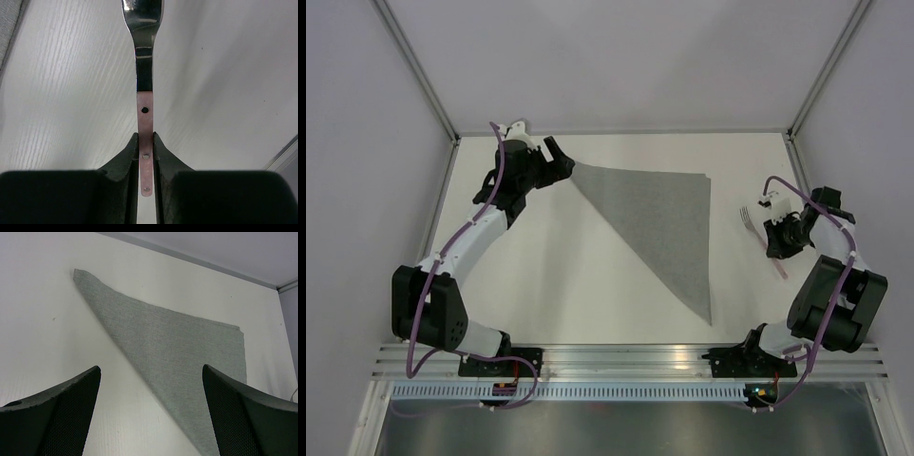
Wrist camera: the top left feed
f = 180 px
Looking through the camera, pixel column 192, row 43 is about 167 mm away.
Looking through the camera, the pink handle near column 145, row 135 is about 137 mm away.
Looking through the camera, pixel column 258, row 210 is about 29 mm away.
Looking through the camera, pixel column 193, row 17 is about 159 mm away.
Looking through the camera, pixel column 284, row 94 is about 181 mm away.
Looking through the camera, pixel column 290, row 159 is about 212 mm away.
The z-distance from the camera to pixel column 296, row 105 is 185 mm.
Pixel column 164, row 21 has a depth from the camera of 161 mm.
